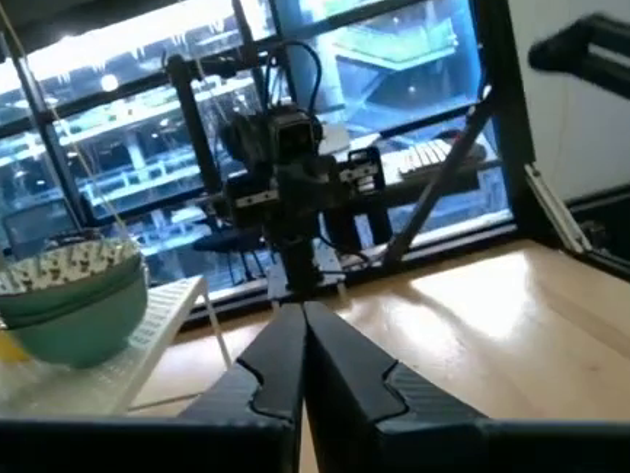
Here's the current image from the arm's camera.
Query: Compare the depth of pixel (226, 77) and pixel (345, 56); which is closer to the camera? Answer in a sentence.
Result: Pixel (226, 77) is closest.
Query: Is the separation between pixel (40, 88) and the camera under 2m?
Result: No.
Query: Give me the difference in range between pixel (429, 45) and pixel (105, 342), the first being farther. Tell me briefly.
Result: By about 2.97m.
Query: Give me the depth of pixel (347, 37). Answer in a sentence.
Result: The camera is 3.24m from pixel (347, 37).
